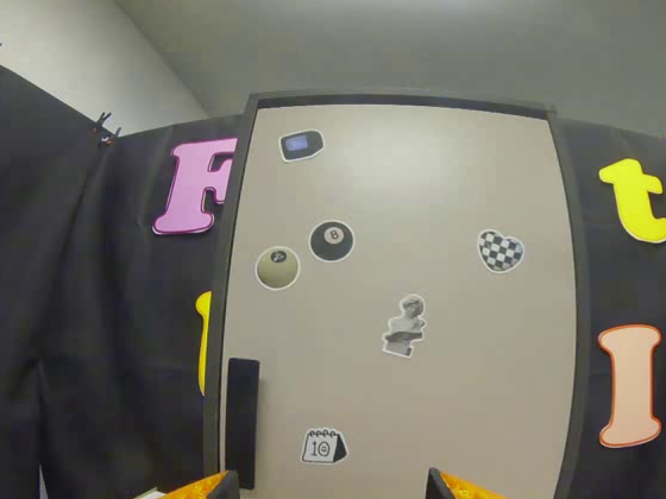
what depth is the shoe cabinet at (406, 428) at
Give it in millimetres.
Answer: 317 mm
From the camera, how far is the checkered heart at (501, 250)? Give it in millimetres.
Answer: 361 mm
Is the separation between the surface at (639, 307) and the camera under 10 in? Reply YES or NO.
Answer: NO
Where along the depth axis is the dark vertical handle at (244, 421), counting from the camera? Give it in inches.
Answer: 13 in
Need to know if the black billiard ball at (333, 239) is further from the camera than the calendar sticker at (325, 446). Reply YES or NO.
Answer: YES
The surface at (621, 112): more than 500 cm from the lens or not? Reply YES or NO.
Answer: NO
